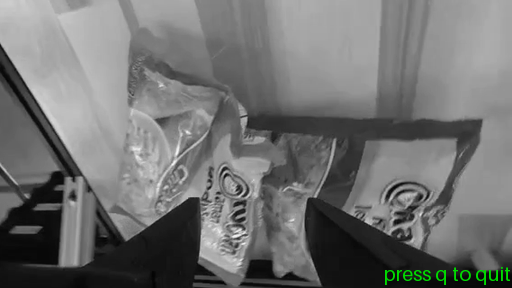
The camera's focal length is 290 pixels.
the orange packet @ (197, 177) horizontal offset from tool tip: left: 3 centimetres
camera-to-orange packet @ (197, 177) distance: 16 centimetres
